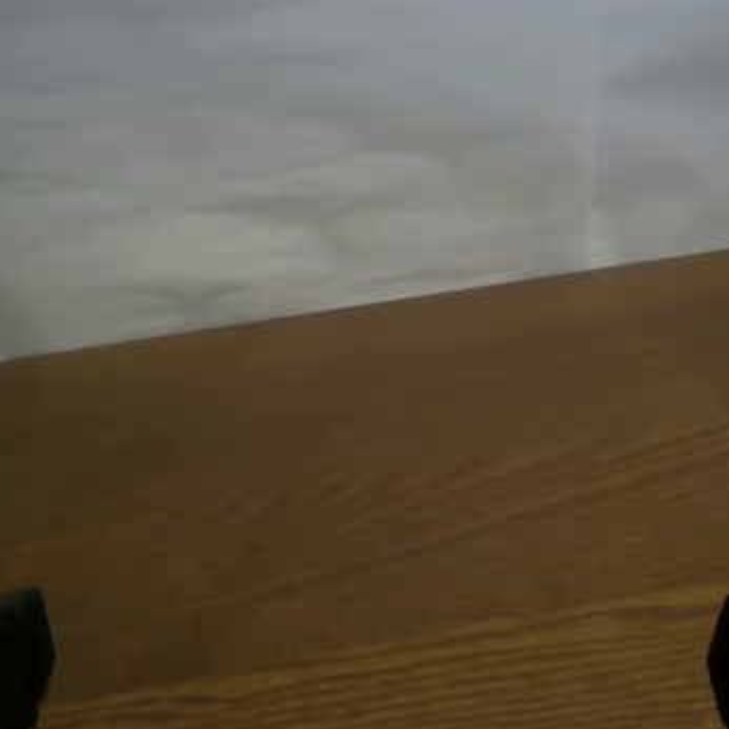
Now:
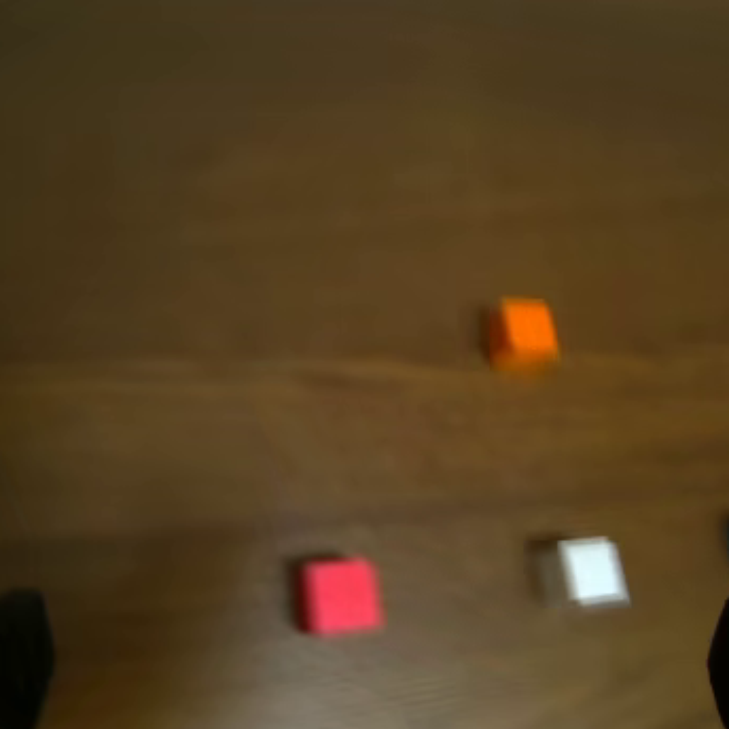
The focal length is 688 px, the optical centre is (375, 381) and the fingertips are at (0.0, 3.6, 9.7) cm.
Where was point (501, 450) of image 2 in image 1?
out of view
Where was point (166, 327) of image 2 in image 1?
[474, 595]
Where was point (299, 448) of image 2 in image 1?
[647, 681]
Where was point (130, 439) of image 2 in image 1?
[464, 698]
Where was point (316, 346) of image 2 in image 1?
[628, 585]
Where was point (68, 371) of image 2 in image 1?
[393, 647]
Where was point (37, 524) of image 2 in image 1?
out of view
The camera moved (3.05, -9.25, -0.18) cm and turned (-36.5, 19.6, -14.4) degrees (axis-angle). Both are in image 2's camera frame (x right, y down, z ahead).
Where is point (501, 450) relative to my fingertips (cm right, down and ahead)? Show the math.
Same point in image 1: out of view, so can't triangulate
Depth ≈ 34.9 cm
Right of the camera = (x − centre x) × depth / focal length = (501 − 375) × 34.9 / 688 = 6.4 cm
Down from the camera = (y − centre y) × depth / focal length = (450 − 381) × 34.9 / 688 = 3.5 cm
Offset = (right, down, depth) − fingertips = (6.4, 3.5, 34.9) − (0.0, 3.6, 9.7) = (6.4, -0.1, 25.2) cm
Is that point where the fingertips would close? no
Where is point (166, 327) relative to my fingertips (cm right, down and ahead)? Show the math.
Same point in image 1: (474, 595)
Lens distortion: small
Corrected for the turn = (474, 595) rotated by (36.5, -19.6, 14.4) degrees = (230, 128)
Disparity in y = 128 − 327 = -199 px
Pixels from centre = 128 − 381 = -253 px
Depth = (focal length × move down − pixels from centre × move ahead) / disparity = (688 × (-9.25) − (-253) × (-0.18)) / (-199) = (-6364 − 45.54) / (-199) = -6409.54 / (-199) = 32.2 cm
Right of the camera = (x − centre x) × depth / focal length = (166 − 375) × 32.2 / 688 = -9.8 cm
Down from the camera = (y − centre y) × depth / focal length = (327 − 381) × 32.2 / 688 = -2.5 cm
Offset = (right, down, depth) − fingertips = (-9.8, -2.5, 32.2) − (0.0, 3.6, 9.7) = (-9.8, -6.1, 22.5) cm
Is that point where the fingertips would close? no
